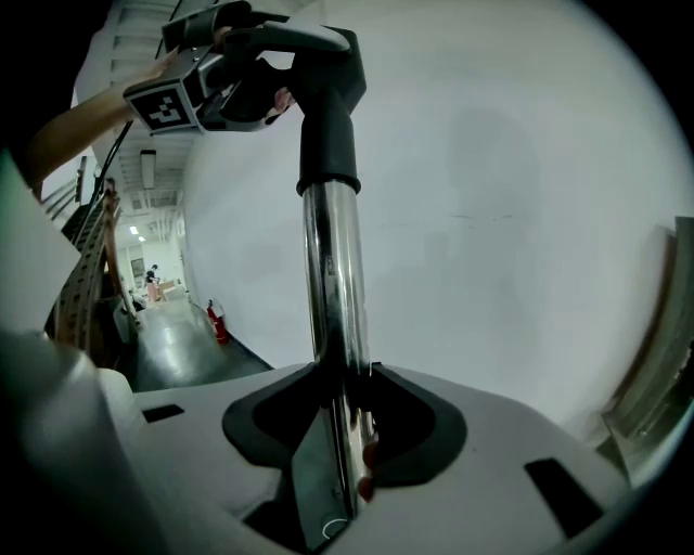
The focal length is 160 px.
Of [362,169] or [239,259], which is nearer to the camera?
[362,169]

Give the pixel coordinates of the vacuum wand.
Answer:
[334,283]

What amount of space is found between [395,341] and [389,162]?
1.678ft

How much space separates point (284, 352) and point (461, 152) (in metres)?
1.11

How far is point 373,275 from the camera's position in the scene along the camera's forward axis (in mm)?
467

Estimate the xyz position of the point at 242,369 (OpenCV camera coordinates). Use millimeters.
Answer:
(-803, 696, 1056)

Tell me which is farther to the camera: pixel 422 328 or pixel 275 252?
pixel 275 252

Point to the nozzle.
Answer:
[324, 98]

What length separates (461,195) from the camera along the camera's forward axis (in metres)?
0.30

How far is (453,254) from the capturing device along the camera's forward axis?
13.40 inches

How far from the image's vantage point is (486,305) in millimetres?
321

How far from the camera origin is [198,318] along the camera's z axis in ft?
5.53

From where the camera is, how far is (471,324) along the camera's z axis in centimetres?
34.8

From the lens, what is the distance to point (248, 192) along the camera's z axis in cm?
70.8

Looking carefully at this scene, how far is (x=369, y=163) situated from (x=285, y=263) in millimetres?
488

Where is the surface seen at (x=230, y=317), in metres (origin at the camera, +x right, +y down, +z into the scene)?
(-1.012, 0.328, 1.247)

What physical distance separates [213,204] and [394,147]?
4.412ft

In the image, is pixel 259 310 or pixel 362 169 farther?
pixel 259 310

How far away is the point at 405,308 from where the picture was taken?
0.44 meters
